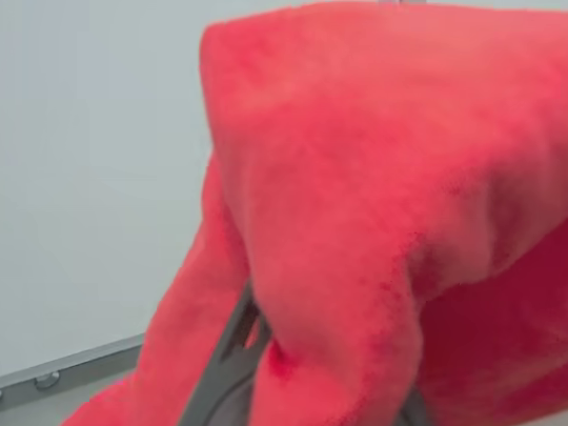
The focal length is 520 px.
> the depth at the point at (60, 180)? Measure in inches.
26.0 inches
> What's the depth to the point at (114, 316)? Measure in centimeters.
76.6 centimeters
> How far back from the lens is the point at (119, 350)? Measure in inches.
31.2 inches
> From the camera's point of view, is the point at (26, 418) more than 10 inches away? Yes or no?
yes
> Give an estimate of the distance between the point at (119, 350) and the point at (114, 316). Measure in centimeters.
6.7 centimeters
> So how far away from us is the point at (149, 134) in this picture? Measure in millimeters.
685 millimeters
